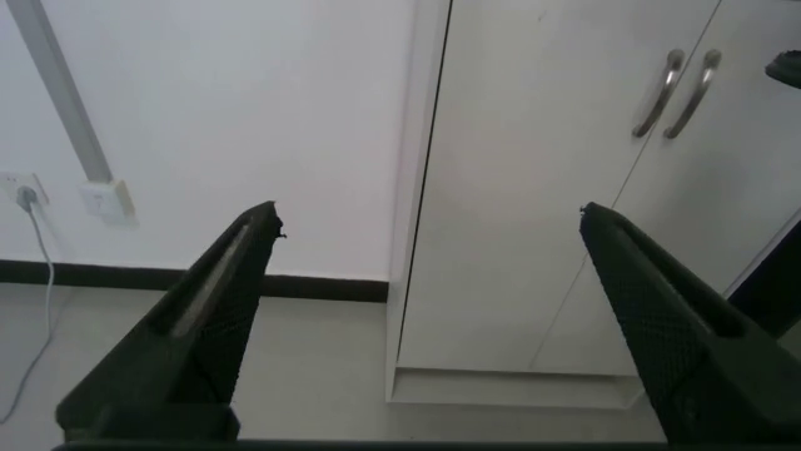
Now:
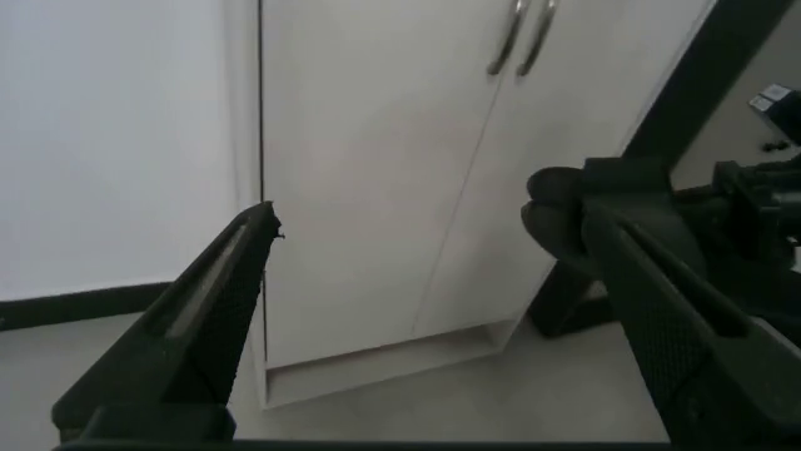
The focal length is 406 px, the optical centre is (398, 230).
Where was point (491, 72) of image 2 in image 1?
[636, 134]
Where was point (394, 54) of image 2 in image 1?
[543, 119]
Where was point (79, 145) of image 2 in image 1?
[292, 167]
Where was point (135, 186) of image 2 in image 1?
[322, 200]
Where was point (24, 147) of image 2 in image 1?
[260, 166]
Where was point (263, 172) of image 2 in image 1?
[422, 205]
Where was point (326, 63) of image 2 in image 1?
[483, 126]
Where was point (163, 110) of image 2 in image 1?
[352, 145]
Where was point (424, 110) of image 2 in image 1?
[566, 166]
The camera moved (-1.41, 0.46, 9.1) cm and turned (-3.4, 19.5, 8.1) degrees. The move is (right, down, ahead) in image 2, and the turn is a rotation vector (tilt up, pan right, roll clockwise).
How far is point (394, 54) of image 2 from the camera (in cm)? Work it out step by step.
In image 1: (543, 119)
Lens distortion: small
Without the rotation = (543, 119) rotated by (3.4, -19.5, -8.1) degrees = (383, 90)
Parallax in y = 90 - 54 = 36 px
Pixels from centre = 90 - 230 = -140 px
Depth = (focal length × move down - pixels from centre × move ahead) / parallax = (406 × 0.46 - (-140) × 9.1) / 36 = (186.76 - (-1274)) / 36 = 1460.76 / 36 = 40.6 cm
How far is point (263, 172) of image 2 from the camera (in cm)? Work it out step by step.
In image 1: (422, 205)
Lens distortion: small
Without the rotation = (422, 205) rotated by (3.4, -19.5, -8.1) degrees = (275, 186)
Parallax in y = 186 - 172 = 14 px
Pixels from centre = 186 - 230 = -44 px
Depth = (focal length × move down - pixels from centre × move ahead) / parallax = (406 × 0.46 - (-44) × 9.1) / 14 = (186.76 - (-400.4)) / 14 = 587.16 / 14 = 41.9 cm
